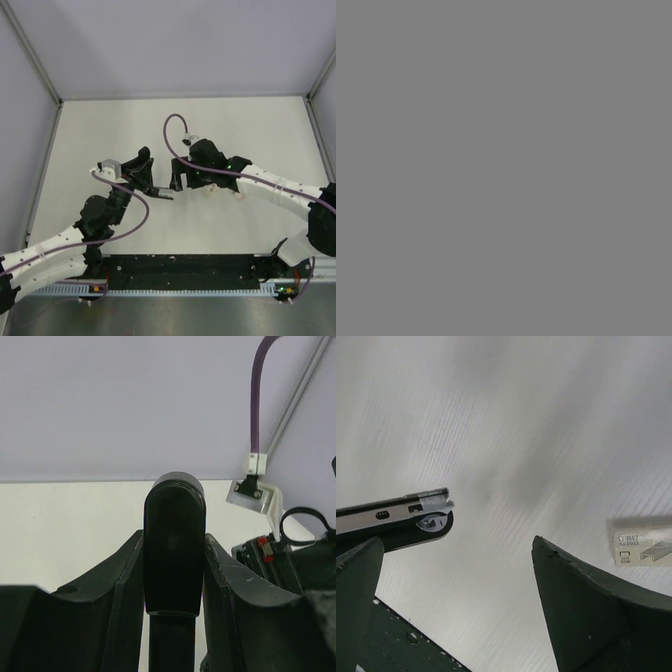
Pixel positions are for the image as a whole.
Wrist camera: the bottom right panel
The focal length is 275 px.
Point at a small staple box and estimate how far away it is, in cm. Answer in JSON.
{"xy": [650, 544], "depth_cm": 20.1}
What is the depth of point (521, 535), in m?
0.259
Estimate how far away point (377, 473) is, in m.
0.313
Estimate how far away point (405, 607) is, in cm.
33.7
